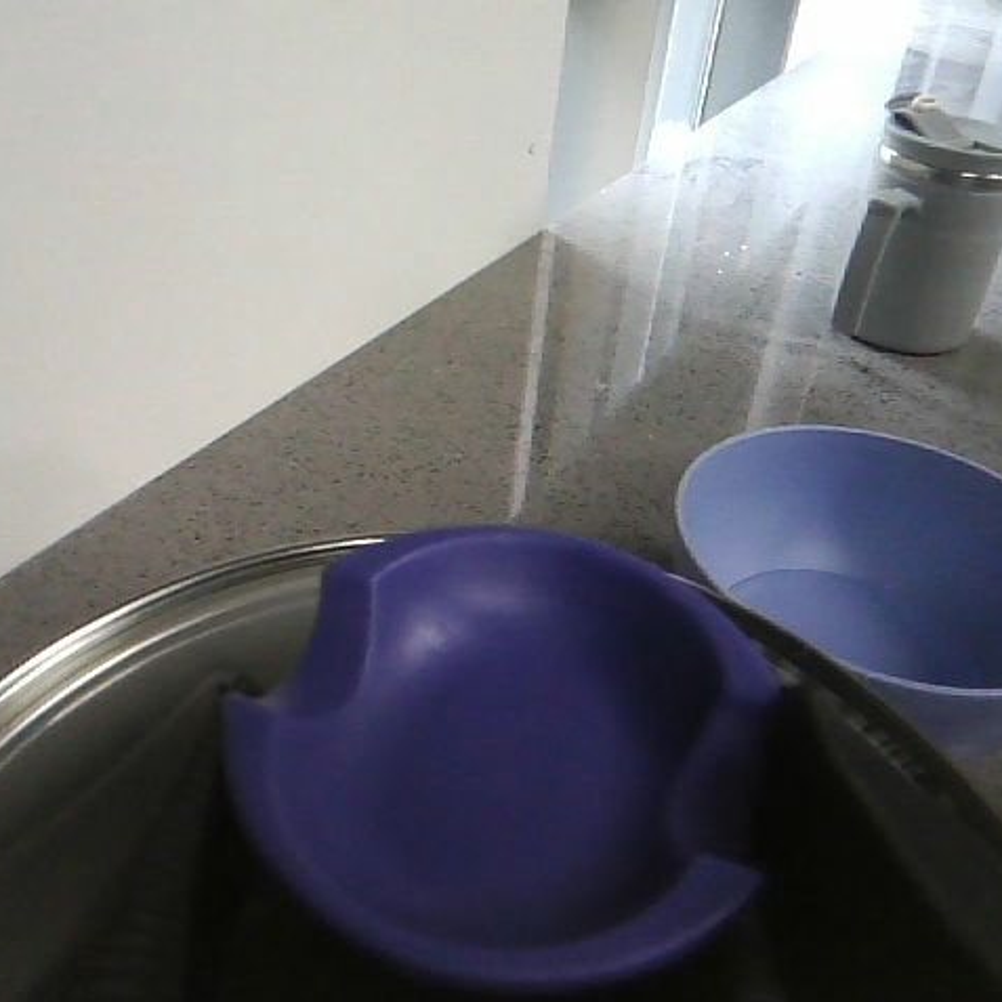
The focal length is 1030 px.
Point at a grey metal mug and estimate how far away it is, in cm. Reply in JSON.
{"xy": [935, 221], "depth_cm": 58.6}
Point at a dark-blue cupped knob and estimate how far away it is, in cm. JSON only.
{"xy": [496, 736], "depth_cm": 11.5}
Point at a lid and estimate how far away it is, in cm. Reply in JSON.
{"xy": [956, 143], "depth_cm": 59.3}
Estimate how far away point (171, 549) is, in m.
0.416
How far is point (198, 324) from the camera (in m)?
0.446
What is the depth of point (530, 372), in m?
0.570
